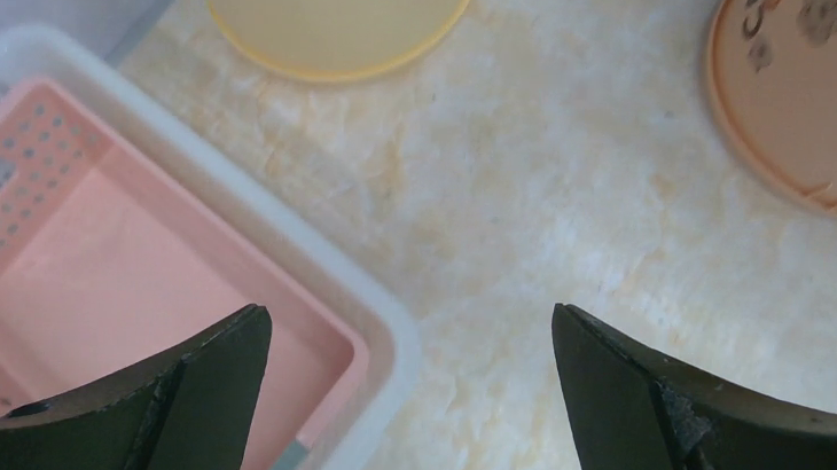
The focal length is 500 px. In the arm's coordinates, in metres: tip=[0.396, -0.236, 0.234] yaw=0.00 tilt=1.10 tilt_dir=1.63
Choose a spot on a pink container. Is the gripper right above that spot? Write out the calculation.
Pink container: pixel (81, 265)
Going straight down, the gripper lands at: (445, 347)
Error right in the image ≈ -0.285 m
Error up in the image ≈ 0.064 m
Image right, in the arm's axes = (cos(yaw), sin(yaw)) = (cos(0.00), sin(0.00)) = (1.000, 0.000)
Image up, in the arm's axes = (-sin(yaw), cos(yaw)) = (0.000, 1.000)
Move = error right * image right + error up * image up = -0.285 * (1.000, 0.000) + 0.064 * (0.000, 1.000) = (-0.285, 0.064) m
Target = tip + move = (0.396, -0.236) + (-0.285, 0.064) = (0.111, -0.172) m
Distance to move = sqrt((-0.285)^2 + 0.064^2) = 0.292 m
Lined up (within 0.02 m)? 0.292 >= 0.02, so no
